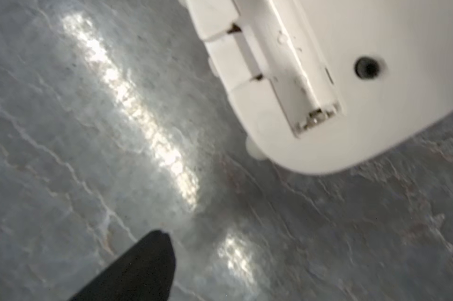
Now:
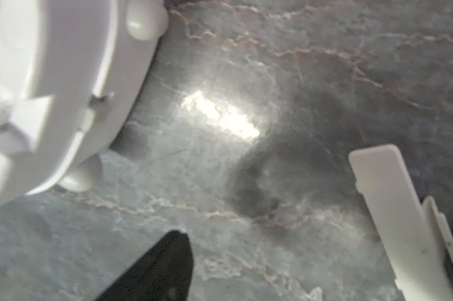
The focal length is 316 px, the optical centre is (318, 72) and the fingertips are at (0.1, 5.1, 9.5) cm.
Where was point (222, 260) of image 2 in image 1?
[377, 163]
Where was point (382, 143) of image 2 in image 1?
out of view
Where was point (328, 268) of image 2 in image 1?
out of view
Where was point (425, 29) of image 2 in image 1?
out of view
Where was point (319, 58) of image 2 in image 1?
out of view
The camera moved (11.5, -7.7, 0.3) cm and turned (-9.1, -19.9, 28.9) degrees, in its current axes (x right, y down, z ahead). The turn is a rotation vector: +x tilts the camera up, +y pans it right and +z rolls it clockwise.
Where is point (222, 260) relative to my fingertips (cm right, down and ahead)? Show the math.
Match in image 1: (377, 163)
Lens distortion: small
Without the rotation = (377, 163) rotated by (9.1, 19.9, -28.9) degrees = (527, 48)
Disparity in x = 527 - 222 = 305 px
Pixels from centre = 527 - 318 = 209 px
Depth = (focal length * move right - pixels from centre * move ahead) / disparity = (316 * 11.5 - 209 * 0.3) / 305 = (3634 - 62.7) / 305 = 3571.3 / 305 = 11.7 cm
Right of the camera ~ -3.6 cm
Down from the camera ~ 6.5 cm
From the fingertips = (right, down, depth) - fingertips = (-3.6, 6.5, 11.7) - (0.1, 5.1, 9.5) = (-3.7, 1.4, 2.2) cm
Is that point where the fingertips would close? no
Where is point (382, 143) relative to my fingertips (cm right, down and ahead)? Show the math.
Match in image 1: out of view, so can't triangulate
Estimated depth ~ 9.7 cm
Right of the camera ~ 1.9 cm
Down from the camera ~ 2.0 cm
From the fingertips = (right, down, depth) - fingertips = (1.9, 2.0, 9.7) - (0.1, 5.1, 9.5) = (1.8, -3.1, 0.2) cm
Is that point where the fingertips would close? no
